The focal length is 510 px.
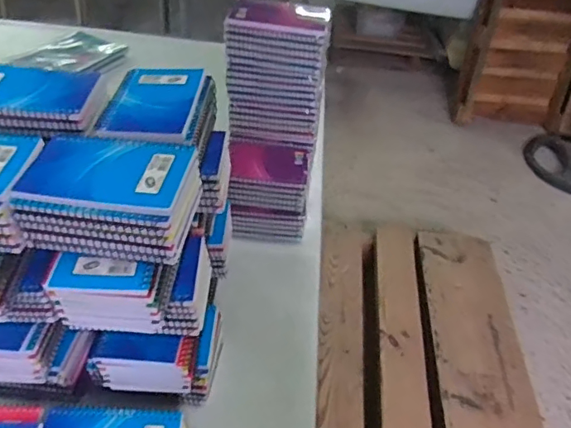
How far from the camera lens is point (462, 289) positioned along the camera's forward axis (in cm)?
156.0

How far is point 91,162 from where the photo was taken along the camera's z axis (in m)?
0.44

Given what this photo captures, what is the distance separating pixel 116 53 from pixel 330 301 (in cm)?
85.7

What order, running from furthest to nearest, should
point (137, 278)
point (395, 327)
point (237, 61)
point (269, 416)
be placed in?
point (395, 327) > point (237, 61) > point (269, 416) > point (137, 278)

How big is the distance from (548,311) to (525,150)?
98.1 centimetres

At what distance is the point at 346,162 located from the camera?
2.31m

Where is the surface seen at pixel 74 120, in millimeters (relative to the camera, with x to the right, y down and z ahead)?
(-207, -92, 501)

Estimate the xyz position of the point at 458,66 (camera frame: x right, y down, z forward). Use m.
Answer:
(0.911, -0.776, 2.689)

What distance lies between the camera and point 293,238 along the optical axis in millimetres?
763

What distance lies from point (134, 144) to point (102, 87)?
10.4 centimetres

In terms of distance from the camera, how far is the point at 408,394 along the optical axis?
128.0 cm

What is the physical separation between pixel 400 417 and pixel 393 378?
10.3cm

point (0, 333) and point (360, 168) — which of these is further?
point (360, 168)

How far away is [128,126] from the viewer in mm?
479

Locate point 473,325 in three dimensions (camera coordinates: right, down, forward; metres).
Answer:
(0.542, 0.321, 1.474)

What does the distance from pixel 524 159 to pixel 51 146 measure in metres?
2.37

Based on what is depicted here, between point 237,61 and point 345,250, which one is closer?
point 237,61

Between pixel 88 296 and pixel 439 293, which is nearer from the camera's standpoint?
pixel 88 296

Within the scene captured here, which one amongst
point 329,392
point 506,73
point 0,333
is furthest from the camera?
point 506,73

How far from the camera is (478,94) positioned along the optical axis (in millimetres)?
2689

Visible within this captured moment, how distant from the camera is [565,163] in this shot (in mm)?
2367

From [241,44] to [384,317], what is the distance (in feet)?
3.30

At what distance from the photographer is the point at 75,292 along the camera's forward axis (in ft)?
1.39
